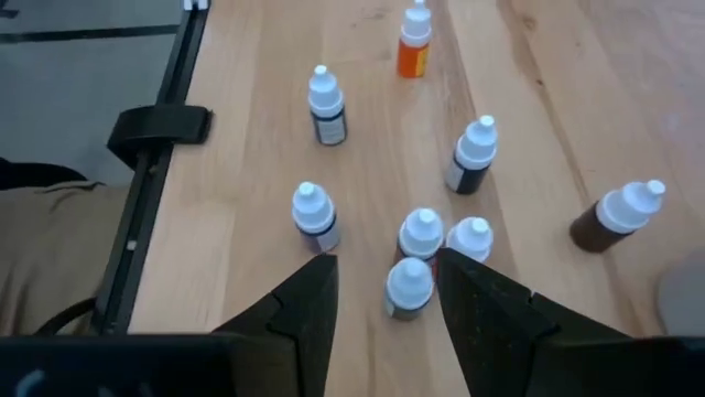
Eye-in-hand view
How far off are the gripper fingertips from the small dropper bottle near (x=618, y=215)?
A) 0.21 m
B) 0.11 m
C) 0.42 m
Answer: B)
In the gripper's frame of reference, is the small white-capped bottle near (x=476, y=148) up or down from the jaws' axis, and how much?
A) up 0.02 m
B) down 0.02 m
Answer: A)
Looking at this photo, what's the depth of the small white-capped bottle near (x=476, y=148)?
A) 0.06 m
B) 0.03 m
C) 0.09 m
D) 0.16 m
Answer: D)
The small white-capped bottle near (x=476, y=148) sideways from the fingers: how far?
A) left 0.04 m
B) right 0.04 m
Answer: B)
